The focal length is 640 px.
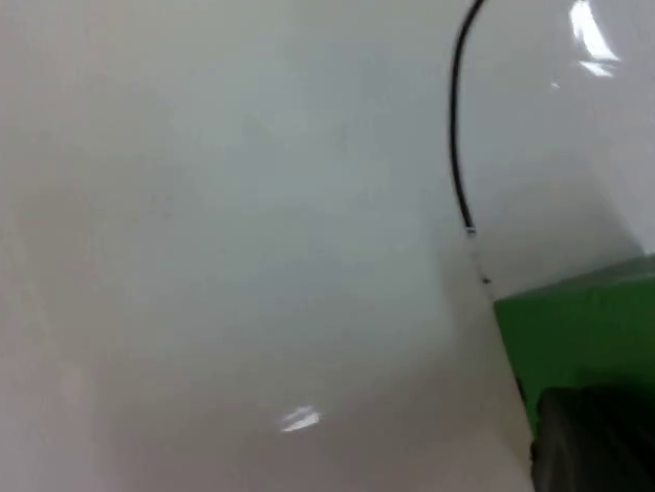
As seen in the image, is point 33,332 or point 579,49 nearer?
point 33,332

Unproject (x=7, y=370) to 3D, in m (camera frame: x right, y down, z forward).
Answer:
(-0.059, 0.023, 0.119)

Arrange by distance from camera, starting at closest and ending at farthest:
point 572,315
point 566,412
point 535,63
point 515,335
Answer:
point 566,412 → point 572,315 → point 515,335 → point 535,63

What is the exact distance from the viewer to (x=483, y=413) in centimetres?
14.8

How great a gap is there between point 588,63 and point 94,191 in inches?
5.23

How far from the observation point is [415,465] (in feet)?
0.462

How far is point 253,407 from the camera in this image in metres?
0.132

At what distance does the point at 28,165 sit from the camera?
12.7 cm

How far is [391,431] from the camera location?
0.140 m

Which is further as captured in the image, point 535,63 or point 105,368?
point 535,63

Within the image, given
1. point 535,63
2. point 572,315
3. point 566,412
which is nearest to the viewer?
point 566,412

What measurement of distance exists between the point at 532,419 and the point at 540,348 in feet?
0.063

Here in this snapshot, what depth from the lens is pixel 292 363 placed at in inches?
5.37

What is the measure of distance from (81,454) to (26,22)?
0.283ft

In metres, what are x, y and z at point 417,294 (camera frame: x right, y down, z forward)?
(0.021, 0.011, 0.149)

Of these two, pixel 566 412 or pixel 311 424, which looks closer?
pixel 566 412

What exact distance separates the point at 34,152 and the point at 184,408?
5.9 cm

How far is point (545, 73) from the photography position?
17.2cm

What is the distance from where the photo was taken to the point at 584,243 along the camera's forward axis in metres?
0.166

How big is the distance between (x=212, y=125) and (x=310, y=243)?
0.110ft

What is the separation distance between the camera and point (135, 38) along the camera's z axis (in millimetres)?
139

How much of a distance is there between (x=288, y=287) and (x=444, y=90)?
0.065 metres

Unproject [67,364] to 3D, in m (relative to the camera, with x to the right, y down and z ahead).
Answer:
(-0.049, 0.022, 0.123)
